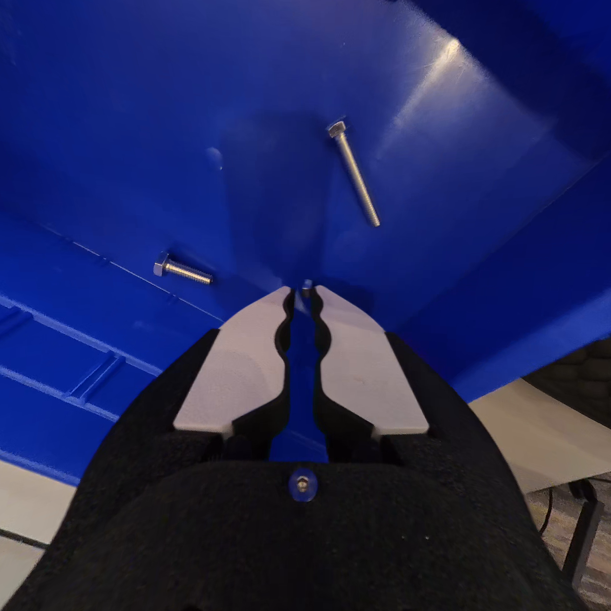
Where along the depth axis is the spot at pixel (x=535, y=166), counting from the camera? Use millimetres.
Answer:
Close to 98 millimetres.
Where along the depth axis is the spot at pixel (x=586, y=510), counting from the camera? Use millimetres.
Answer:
Close to 1288 millimetres.
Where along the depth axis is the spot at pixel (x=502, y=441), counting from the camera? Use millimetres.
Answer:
Close to 200 millimetres.
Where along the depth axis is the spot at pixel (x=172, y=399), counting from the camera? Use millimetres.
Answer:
Close to 69 millimetres.
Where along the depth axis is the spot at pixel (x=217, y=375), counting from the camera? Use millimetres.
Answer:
Close to 77 millimetres.
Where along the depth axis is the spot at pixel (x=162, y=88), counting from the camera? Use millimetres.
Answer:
Close to 105 millimetres.
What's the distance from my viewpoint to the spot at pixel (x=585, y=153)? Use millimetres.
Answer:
The camera is 93 millimetres from the spot at pixel (x=585, y=153).
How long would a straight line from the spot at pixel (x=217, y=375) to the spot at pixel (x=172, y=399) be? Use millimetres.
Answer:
About 13 millimetres apart.
